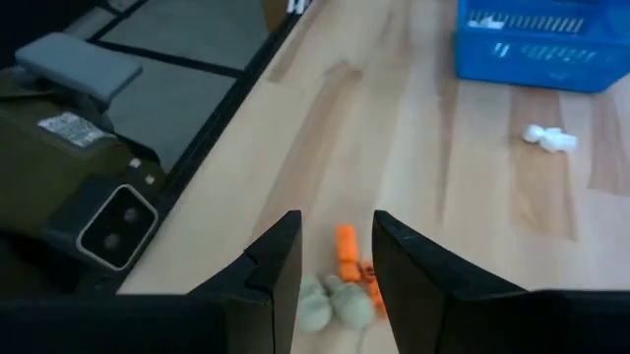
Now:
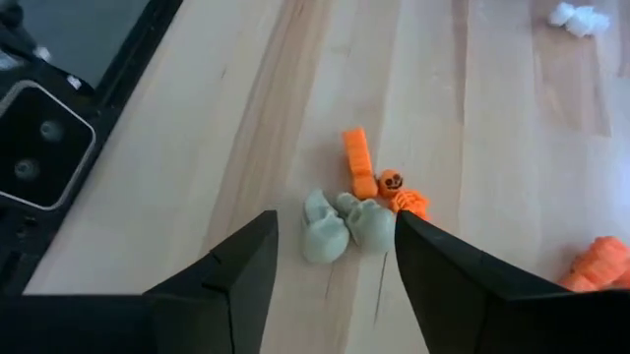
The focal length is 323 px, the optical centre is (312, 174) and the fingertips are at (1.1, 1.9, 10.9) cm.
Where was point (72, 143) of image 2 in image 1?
[141, 222]
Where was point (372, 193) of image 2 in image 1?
[354, 277]
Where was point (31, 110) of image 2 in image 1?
[119, 203]
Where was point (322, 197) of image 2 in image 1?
[314, 277]
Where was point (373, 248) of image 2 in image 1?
[352, 323]
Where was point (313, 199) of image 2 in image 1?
[306, 278]
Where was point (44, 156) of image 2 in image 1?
[123, 232]
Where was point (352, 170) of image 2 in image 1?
[340, 258]
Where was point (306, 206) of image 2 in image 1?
[300, 283]
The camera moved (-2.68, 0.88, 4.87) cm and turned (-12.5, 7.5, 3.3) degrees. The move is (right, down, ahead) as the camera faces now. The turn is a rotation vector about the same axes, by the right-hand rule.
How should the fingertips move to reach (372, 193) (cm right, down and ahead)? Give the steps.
Match in image 1: (354, 277)
Lens distortion: small
With the camera's turn undone = (354, 277) rotated by (12.5, -7.5, -3.3) degrees = (314, 201)
Disparity in x = 314 - 372 = -58 px
Pixels from centre = 314 - 312 = 2 px
Depth = (focal length × move right - pixels from centre × move ahead) / disparity = (323 × (-2.68) - 2 × 4.87) / (-58) = (-865.64 - 9.74) / (-58) = -875.38 / (-58) = 15.1 cm
Right of the camera = (x - centre x) × depth / focal length = (372 - 312) × 15.1 / 323 = 2.8 cm
Down from the camera = (y - centre y) × depth / focal length = (193 - 174) × 15.1 / 323 = 0.9 cm
Offset = (right, down, depth) - fingertips = (2.8, 0.9, 15.1) - (1.1, 1.9, 10.9) = (1.7, -1.0, 4.2) cm
Between the fingers? no
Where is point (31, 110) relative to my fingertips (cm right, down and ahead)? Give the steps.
Match in image 1: (119, 203)
Lens distortion: small
With the camera's turn undone = (119, 203) rotated by (12.5, -7.5, -3.3) degrees = (56, 145)
Disparity in y = 145 - 110 = 35 px
Pixels from centre = 145 - 174 = -29 px
Depth = (focal length × move down - pixels from centre × move ahead) / disparity = (323 × 0.88 - (-29) × 4.87) / 35 = (284.24 - (-141.23)) / 35 = 425.47 / 35 = 12.2 cm
Right of the camera ≈ -10.8 cm
Down from the camera ≈ -2.4 cm
Offset = (right, down, depth) - fingertips = (-10.8, -2.4, 12.2) - (1.1, 1.9, 10.9) = (-11.9, -4.3, 1.3) cm
Between the fingers? no
